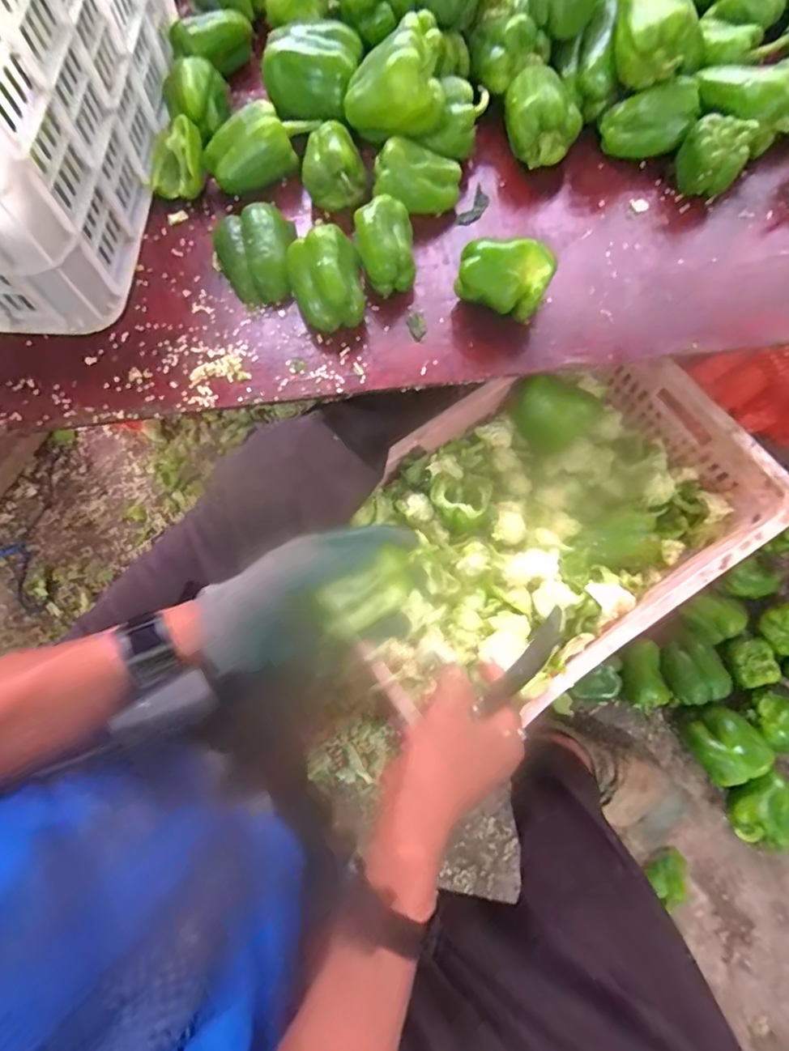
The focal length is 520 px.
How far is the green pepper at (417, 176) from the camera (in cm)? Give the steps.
Endpoints: (375, 160), (459, 199)
Actual span ≈ 10.6 cm
Span in the image = √((459 − 375)² + (199 − 160)²) = 93 px
Depth = focal length × actual span / span in the image = 520 × 10.6 / 93 = 59.3 cm
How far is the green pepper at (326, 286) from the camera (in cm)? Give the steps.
Endpoints: (313, 227), (338, 331)
Actual span ≈ 11.7 cm
Span in the image = √((338 − 313)² + (331 − 227)²) = 107 px
Depth = focal length × actual span / span in the image = 520 × 11.7 / 107 = 56.9 cm
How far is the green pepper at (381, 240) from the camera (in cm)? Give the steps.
Endpoints: (377, 195), (402, 294)
Actual span ≈ 11.3 cm
Span in the image = √((402 − 377)² + (294 − 195)²) = 102 px
Depth = focal length × actual span / span in the image = 520 × 11.3 / 102 = 57.6 cm
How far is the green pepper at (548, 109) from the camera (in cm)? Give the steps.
Endpoints: (540, 62), (540, 168)
Actual span ≈ 12.7 cm
Span in the image = 168 − 62 = 106 px
Depth = focal length × actual span / span in the image = 520 × 12.7 / 106 = 62.3 cm
